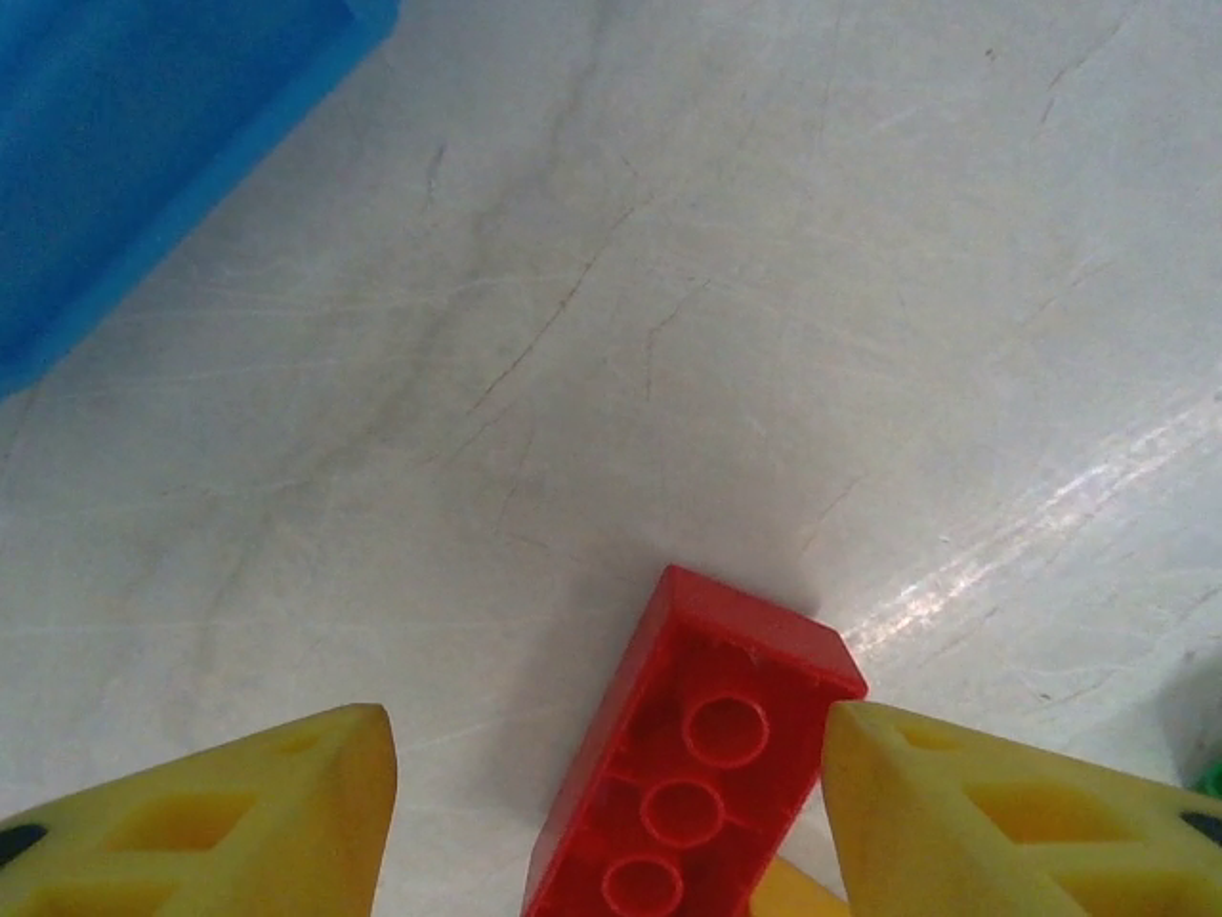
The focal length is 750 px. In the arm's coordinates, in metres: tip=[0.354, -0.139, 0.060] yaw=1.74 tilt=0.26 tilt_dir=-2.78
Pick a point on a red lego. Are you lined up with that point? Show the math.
Red lego: pixel (694, 772)
Spot straight below the gripper: (616, 614)
Offset right in the image ≈ 0.013 m
Offset up in the image ≈ -0.017 m
Image right, in the arm's axes = (cos(yaw), sin(yaw)) = (cos(1.74), sin(1.74)) = (-0.168, 0.986)
Image up, in the arm's axes = (-sin(yaw), cos(yaw)) = (-0.986, -0.168)
Move = offset right × image right + offset up × image up = 0.013 × (-0.168, 0.986) + (-0.017) × (-0.986, -0.168) = (0.015, 0.016) m
Goal = tip + move = (0.354, -0.139) + (0.015, 0.016) = (0.369, -0.123) m
Length of the move = √(0.015² + 0.016²) = 0.022 m
Lined up (within 0.02 m)? 0.022 ≥ 0.02, so no
